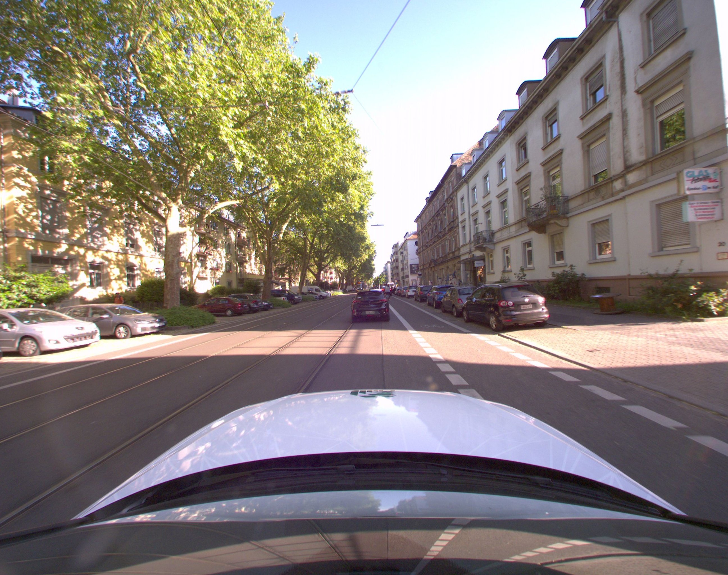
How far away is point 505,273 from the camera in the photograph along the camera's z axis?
2130 cm

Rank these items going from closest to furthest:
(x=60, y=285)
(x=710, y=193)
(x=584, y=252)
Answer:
(x=710, y=193)
(x=584, y=252)
(x=60, y=285)

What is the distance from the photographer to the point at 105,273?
72.6 ft

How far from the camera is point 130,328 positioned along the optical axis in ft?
36.9

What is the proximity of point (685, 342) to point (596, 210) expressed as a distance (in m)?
9.00

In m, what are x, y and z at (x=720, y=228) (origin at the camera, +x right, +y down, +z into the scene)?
(10.36, -1.68, 8.03)

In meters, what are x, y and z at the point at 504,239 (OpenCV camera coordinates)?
(10.49, -3.56, 21.09)

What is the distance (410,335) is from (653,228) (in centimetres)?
990

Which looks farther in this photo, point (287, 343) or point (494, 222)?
point (494, 222)

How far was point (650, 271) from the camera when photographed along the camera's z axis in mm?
10123

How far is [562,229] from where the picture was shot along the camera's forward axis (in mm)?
14826

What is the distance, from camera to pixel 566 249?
14.6 metres

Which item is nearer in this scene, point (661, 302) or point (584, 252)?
point (661, 302)

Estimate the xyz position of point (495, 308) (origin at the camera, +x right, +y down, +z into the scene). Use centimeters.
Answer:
(420, 74, 906)

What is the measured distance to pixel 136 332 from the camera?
11313 millimetres

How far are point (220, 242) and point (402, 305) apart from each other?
30489 millimetres

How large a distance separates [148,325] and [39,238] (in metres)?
13.3

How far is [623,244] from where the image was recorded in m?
11.3

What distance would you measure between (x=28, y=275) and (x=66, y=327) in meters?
9.61

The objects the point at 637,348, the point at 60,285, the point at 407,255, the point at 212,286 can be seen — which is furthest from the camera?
the point at 407,255

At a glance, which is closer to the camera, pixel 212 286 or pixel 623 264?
pixel 623 264

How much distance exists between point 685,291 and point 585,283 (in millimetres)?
5364

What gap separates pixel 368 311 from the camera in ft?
37.3
